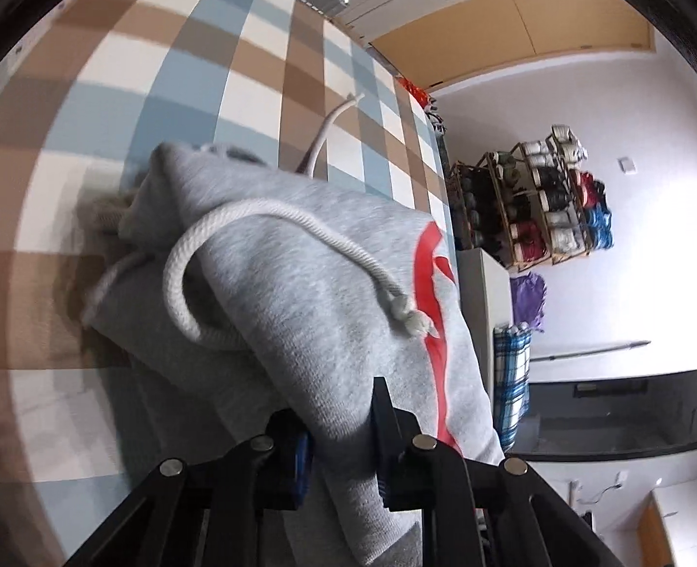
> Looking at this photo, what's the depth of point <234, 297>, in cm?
~9.4 cm
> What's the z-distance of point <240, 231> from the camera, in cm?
~10.0 cm
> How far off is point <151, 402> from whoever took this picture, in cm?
~11.4 cm
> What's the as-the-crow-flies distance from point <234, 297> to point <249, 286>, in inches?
~0.2 in
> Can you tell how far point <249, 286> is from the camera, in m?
~0.095 m
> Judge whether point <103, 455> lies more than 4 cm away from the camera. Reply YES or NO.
YES
